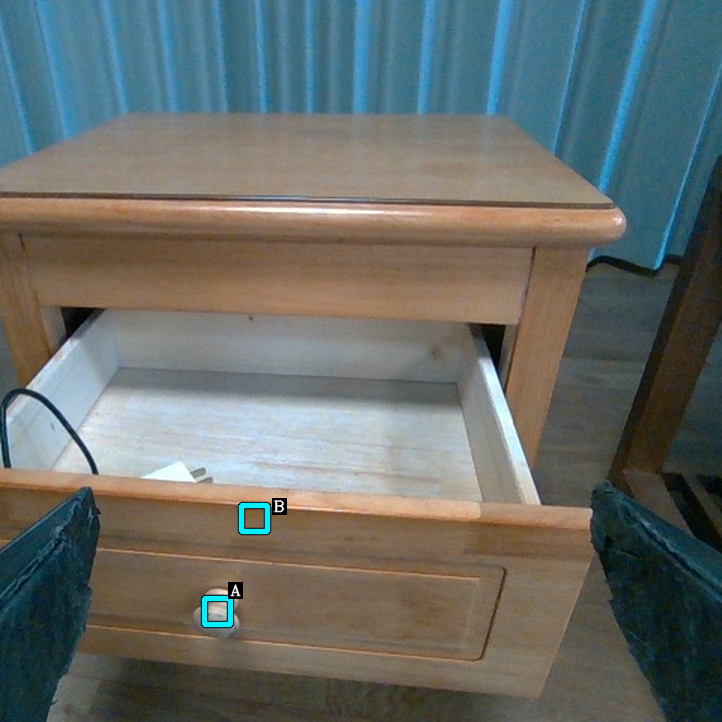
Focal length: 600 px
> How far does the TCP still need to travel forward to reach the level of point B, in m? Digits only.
0.141
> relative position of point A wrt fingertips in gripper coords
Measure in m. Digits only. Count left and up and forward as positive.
0.044, -0.194, 0.129
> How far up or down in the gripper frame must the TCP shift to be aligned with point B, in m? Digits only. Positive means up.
-0.140
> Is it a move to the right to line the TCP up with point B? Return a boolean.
false
